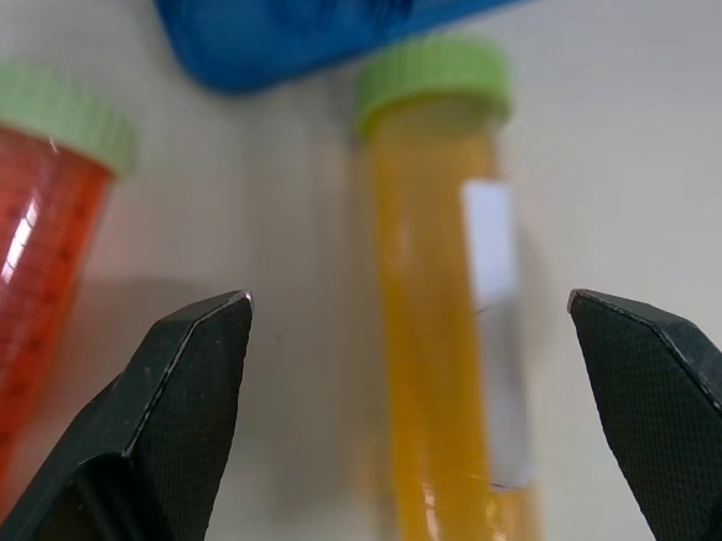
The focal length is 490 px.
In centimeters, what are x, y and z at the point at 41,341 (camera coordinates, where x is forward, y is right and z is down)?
(10.7, -6.9, 1.5)

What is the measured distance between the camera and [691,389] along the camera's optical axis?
6.6cm

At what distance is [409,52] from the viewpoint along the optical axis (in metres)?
0.11

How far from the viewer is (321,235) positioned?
4.85 inches

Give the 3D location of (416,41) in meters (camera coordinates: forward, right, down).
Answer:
(0.110, 0.013, -0.052)

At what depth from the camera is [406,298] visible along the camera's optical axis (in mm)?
107

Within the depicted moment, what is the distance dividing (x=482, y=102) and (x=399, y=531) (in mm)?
100

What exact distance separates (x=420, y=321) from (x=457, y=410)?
0.02m

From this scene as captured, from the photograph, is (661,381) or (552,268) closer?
(661,381)

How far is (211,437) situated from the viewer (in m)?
0.08

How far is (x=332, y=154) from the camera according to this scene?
12.8 centimetres

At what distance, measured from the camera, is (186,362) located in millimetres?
71

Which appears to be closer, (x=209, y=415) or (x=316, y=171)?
(x=209, y=415)

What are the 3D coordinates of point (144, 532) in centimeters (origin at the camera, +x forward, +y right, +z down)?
(6.1, -2.7, 3.3)

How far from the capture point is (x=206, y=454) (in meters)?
0.07

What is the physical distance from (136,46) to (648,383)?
5.54 inches

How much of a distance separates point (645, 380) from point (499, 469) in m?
0.04

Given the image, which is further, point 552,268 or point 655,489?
point 552,268

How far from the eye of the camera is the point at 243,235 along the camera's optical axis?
122 mm

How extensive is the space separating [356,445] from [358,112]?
80mm
